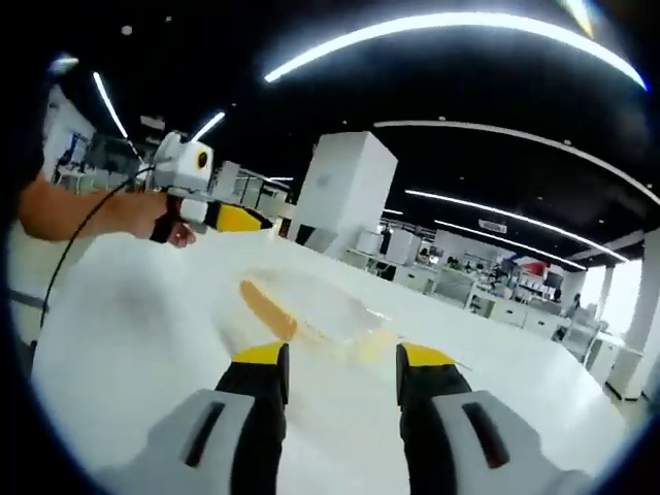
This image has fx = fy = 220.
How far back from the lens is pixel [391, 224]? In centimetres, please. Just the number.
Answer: 565.7
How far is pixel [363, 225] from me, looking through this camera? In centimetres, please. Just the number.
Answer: 346.2
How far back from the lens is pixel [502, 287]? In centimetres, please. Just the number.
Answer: 243.3
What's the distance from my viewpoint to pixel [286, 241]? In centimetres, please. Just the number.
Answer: 147.4
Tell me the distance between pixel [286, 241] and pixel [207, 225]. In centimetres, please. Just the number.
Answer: 128.5
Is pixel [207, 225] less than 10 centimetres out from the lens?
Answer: nope
